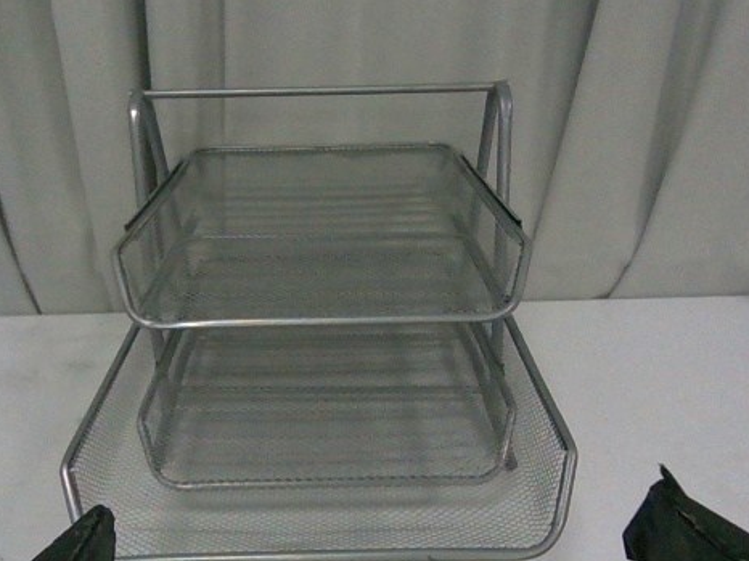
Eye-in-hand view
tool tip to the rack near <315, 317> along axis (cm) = 24
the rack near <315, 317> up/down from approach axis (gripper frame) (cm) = down: 8
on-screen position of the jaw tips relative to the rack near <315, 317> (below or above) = below
